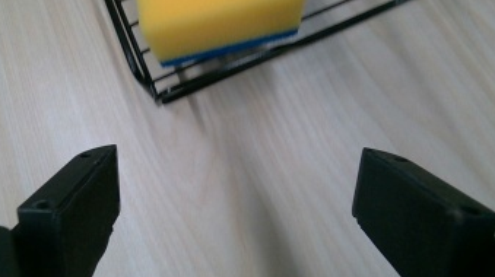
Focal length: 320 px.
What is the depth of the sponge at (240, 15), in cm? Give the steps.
Actual span ≈ 6.8 cm
Endpoints: (139, 15), (300, 15)
Span in pixels = 300 - 139 = 161 px
Depth = focal length * actual span / span in pixels = 320 * 6.8 / 161 = 13.5 cm
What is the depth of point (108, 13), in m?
0.213
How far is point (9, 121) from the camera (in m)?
0.204
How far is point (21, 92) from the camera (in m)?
0.208
